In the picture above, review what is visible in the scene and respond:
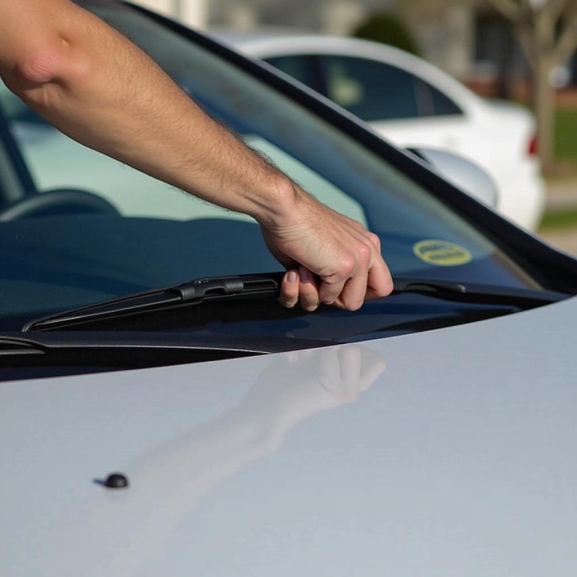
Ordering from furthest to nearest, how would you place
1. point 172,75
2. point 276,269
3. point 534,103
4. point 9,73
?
point 534,103, point 172,75, point 276,269, point 9,73

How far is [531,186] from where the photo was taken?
6.85 metres

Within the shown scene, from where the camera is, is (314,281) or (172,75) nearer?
(314,281)

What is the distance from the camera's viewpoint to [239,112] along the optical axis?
2.37 m

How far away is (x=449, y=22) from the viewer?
29.8 meters

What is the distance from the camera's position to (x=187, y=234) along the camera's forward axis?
2008 millimetres

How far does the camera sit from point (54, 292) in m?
1.74

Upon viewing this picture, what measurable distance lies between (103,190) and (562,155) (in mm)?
14480

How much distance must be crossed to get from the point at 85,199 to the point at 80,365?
922mm

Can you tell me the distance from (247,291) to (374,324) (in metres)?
0.21

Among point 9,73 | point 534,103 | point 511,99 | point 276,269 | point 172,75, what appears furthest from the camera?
point 511,99

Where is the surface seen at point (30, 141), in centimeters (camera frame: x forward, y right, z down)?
(367, -84, -48)

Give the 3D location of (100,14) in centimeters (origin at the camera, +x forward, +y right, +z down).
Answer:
(237, -39, -57)

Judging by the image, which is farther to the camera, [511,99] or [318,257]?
[511,99]

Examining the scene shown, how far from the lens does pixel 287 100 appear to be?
2398mm

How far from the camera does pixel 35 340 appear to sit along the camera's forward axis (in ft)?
4.91

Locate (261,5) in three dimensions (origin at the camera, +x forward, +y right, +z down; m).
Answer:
(25.53, -0.62, -6.41)

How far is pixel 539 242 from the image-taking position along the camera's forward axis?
2.16m

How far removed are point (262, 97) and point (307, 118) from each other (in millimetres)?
107

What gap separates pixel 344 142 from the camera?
233cm

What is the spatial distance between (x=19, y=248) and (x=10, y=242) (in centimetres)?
4

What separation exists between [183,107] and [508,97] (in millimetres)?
28807

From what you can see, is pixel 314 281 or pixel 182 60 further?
pixel 182 60
